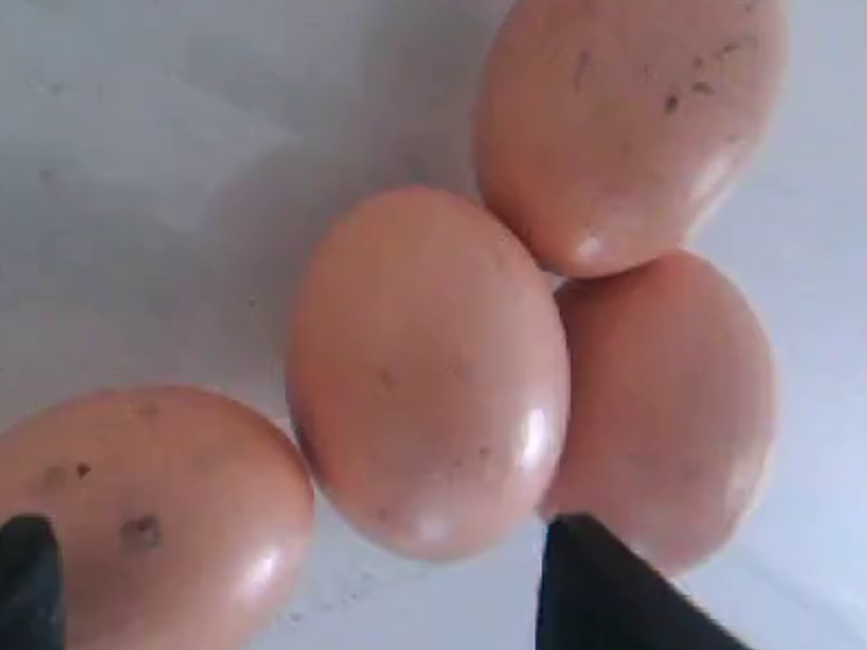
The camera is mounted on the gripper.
Tell me whether the brown egg at (x=638, y=60) is above or below the gripper axis in the wrist view, and how far.

up: 5 centimeters

What is the lateral distance, with direction, from the gripper tips to the brown egg at (x=638, y=60)?

right: 5 centimeters

